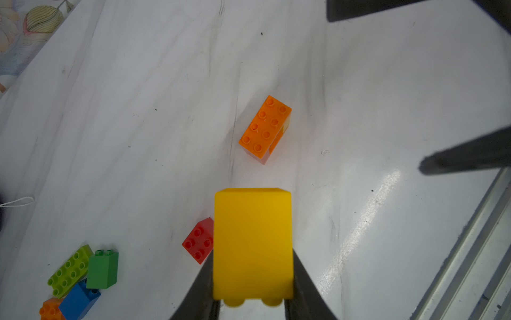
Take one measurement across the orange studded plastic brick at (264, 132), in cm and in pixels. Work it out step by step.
Actual size: about 6.3 cm
Edge pixels: (251, 153), (283, 103)
Size in the image = sqrt((283 - 251)^2 + (153 - 103)^2) = 59 px
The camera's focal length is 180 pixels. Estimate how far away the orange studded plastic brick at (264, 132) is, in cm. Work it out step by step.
Depth = focal length * actual size / size in the image = 180 * 6.3 / 59 = 19.2 cm
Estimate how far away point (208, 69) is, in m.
0.287
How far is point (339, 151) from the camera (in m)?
0.242
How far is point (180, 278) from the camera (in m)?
0.242
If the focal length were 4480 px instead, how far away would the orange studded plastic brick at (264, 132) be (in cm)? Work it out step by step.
Depth = focal length * actual size / size in the image = 4480 * 6.3 / 59 = 478.4 cm
